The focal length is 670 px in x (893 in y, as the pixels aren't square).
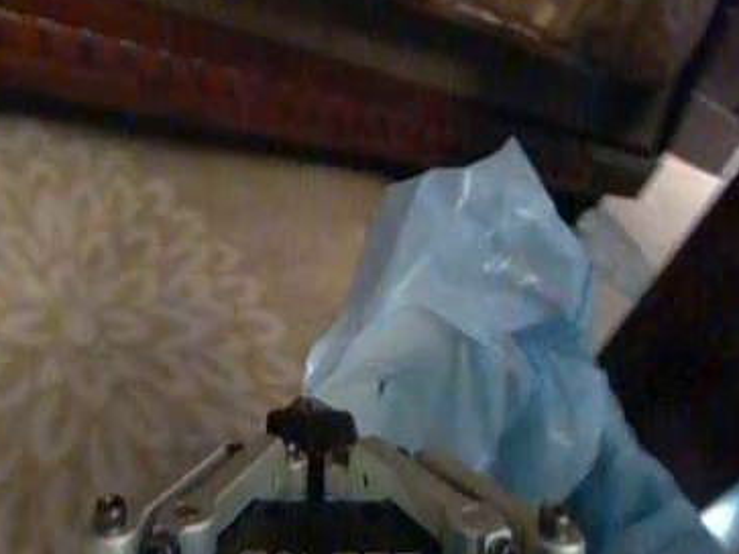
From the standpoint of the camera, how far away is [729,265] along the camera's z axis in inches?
25.97

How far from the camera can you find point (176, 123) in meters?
0.812

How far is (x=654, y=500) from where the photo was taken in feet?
1.173

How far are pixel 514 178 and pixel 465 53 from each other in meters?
0.642

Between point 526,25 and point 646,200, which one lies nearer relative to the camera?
point 526,25

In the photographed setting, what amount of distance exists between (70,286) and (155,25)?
0.205 meters

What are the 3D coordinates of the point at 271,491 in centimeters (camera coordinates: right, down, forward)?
(-2.4, 3.9, 16.4)

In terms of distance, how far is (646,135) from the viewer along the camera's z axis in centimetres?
134.8

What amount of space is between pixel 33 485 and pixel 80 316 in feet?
0.455

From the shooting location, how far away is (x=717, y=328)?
670 millimetres

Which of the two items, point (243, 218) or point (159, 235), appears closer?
point (159, 235)

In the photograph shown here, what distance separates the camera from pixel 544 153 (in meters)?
1.162

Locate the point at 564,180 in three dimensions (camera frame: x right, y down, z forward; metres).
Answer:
(0.346, -0.134, 1.247)

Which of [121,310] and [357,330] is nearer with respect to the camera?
[357,330]

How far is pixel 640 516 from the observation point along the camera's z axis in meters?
0.357

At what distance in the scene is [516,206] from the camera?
0.301 meters

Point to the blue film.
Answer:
[471, 324]

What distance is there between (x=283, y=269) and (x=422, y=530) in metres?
0.639
